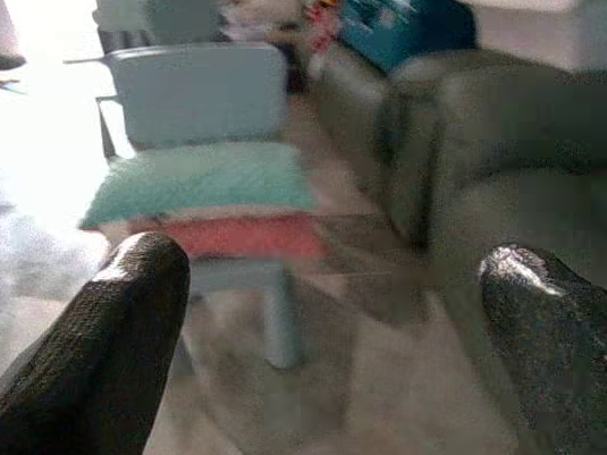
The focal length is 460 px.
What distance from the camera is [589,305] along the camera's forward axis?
0.071 m

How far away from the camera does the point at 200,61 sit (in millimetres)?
966

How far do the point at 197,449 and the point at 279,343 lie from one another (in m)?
0.276

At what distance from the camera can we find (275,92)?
3.327ft

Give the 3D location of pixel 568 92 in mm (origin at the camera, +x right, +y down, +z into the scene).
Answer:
(525, -267, 907)

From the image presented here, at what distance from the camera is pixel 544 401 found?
0.078m

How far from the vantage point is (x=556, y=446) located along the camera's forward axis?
75 mm

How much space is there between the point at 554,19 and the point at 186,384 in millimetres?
1119

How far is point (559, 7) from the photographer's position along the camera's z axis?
87.4cm

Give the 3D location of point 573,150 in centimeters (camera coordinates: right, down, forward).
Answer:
(52.4, -15.0, 89.0)

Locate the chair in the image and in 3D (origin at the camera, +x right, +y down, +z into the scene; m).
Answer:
(196, 95), at (-0.231, -0.285, 0.998)

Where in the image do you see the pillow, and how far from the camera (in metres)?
(202, 182), 0.899 metres

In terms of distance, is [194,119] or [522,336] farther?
[194,119]

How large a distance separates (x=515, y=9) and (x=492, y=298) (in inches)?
45.00

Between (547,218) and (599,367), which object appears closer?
(599,367)

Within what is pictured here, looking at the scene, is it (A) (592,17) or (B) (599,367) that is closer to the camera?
(B) (599,367)

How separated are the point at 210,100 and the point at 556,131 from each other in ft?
2.312

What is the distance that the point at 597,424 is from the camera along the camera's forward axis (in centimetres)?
6.5

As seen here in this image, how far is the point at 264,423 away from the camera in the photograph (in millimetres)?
984
